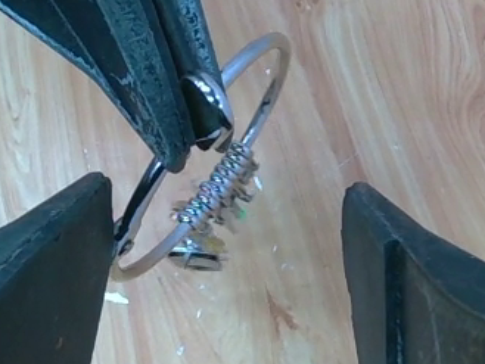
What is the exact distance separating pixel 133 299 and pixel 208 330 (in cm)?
4.5

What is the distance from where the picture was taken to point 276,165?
37.1cm

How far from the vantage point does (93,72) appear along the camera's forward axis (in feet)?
0.443

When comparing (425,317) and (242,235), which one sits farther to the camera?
(242,235)

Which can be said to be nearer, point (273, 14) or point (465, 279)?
point (465, 279)

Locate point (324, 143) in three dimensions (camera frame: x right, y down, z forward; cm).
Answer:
(4.9, -2.3, 37.3)

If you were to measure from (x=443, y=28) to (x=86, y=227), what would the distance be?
0.321m

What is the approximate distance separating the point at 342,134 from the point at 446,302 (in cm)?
30.4

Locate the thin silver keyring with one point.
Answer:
[261,77]

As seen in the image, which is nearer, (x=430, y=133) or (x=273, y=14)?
(x=430, y=133)

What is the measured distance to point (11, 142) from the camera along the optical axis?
0.382 metres

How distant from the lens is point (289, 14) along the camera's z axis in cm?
39.5

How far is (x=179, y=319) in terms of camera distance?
352 millimetres

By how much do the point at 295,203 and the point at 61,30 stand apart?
0.793 ft

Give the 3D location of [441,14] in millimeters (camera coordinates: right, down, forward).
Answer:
(126, -107, 390)

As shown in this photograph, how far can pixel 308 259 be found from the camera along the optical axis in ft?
1.170

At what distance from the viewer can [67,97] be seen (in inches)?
15.25

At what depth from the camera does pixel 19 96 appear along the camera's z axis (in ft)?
1.275
